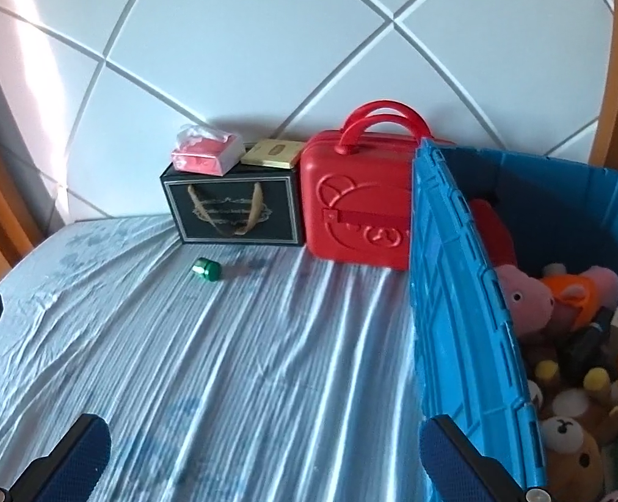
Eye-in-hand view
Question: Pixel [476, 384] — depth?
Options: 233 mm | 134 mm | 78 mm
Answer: 233 mm

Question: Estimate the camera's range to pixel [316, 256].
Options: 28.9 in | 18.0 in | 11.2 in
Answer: 28.9 in

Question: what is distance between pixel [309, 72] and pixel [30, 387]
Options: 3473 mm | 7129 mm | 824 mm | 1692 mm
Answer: 824 mm

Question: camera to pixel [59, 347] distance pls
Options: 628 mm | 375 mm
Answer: 628 mm

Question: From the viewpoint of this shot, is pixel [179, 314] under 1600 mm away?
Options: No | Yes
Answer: Yes

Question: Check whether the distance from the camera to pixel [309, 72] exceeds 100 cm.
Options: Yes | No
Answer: No

